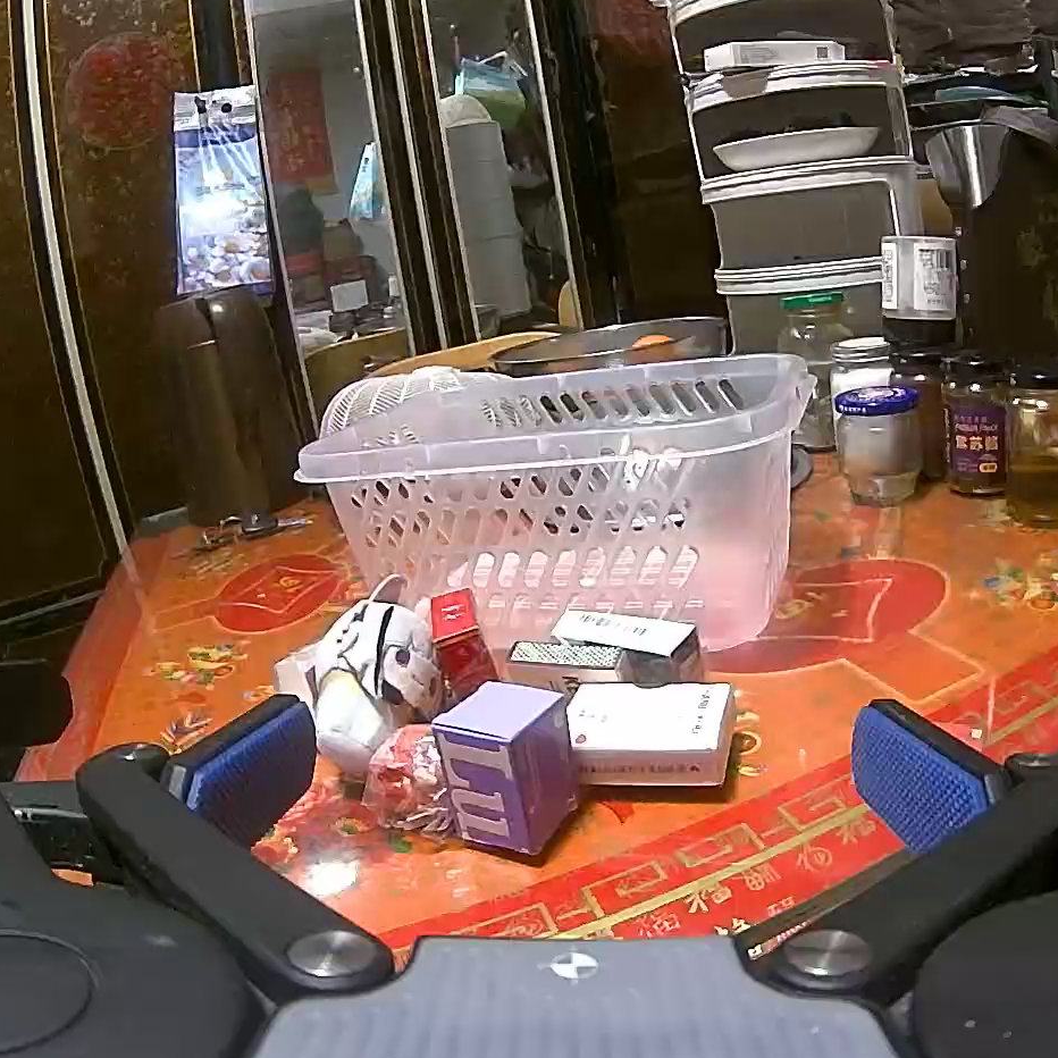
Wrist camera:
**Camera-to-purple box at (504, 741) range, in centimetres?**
Its depth is about 29.3 cm.

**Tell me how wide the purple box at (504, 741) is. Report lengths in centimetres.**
Approximately 5.0 cm.

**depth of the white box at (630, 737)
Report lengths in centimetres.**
Depth: 33.2 cm.

